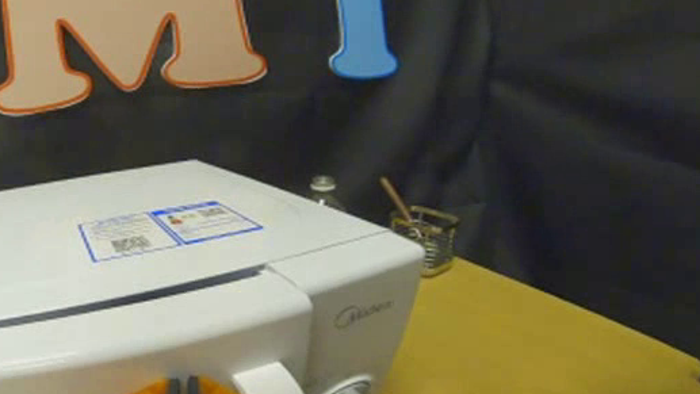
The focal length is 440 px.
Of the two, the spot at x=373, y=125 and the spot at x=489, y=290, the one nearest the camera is the spot at x=489, y=290.
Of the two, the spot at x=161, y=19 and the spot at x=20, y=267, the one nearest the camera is the spot at x=20, y=267.
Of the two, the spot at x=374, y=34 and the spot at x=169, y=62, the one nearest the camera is the spot at x=169, y=62.
